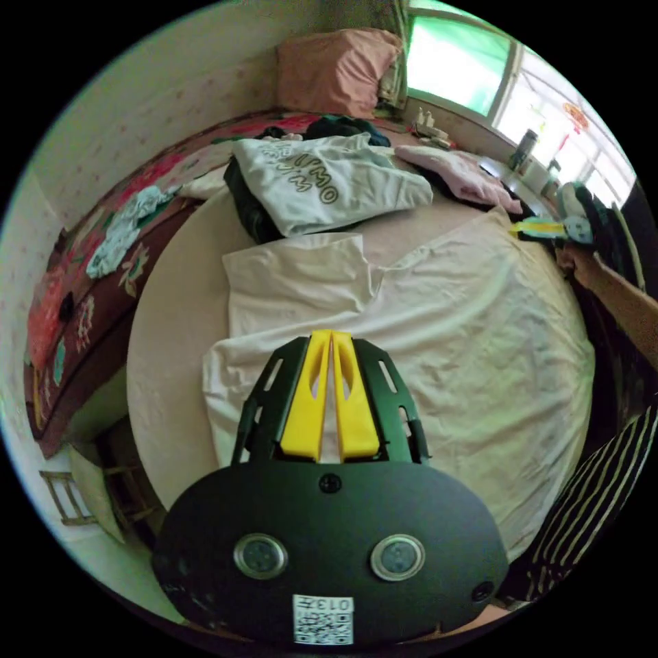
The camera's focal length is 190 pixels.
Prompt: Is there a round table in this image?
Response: Yes

